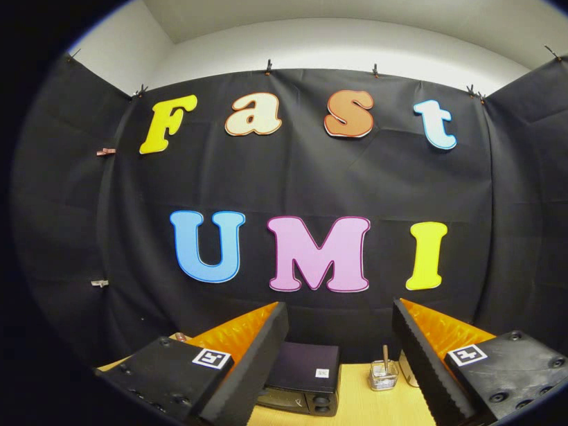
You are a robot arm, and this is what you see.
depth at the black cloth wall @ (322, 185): 758 millimetres.
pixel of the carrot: Carrot not visible.
